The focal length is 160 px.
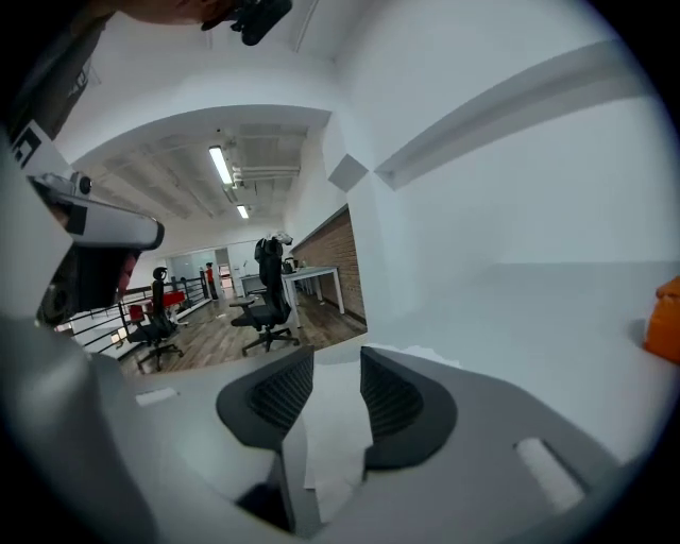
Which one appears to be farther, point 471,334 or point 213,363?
point 213,363

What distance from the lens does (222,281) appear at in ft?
16.424

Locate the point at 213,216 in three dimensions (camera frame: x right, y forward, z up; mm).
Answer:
(-4403, 4668, 1814)

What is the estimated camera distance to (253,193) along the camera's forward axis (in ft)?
11.614

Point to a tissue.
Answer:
[335, 425]

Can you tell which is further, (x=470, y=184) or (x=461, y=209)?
(x=461, y=209)

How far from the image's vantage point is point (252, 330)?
7.323 ft

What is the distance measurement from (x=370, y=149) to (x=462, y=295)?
1183 millimetres

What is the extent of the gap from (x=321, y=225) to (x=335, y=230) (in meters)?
0.319

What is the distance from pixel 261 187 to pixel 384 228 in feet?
13.270

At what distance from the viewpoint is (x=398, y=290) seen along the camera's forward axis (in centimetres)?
113.8

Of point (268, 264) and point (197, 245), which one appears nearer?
point (268, 264)

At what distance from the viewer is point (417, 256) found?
3.514 ft

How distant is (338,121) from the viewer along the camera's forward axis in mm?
994

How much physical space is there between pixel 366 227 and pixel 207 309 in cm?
509.4

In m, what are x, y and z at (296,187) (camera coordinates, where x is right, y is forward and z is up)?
(-0.916, 3.332, 1.809)

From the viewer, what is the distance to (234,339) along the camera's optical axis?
1.934 m

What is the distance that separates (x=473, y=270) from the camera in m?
0.716
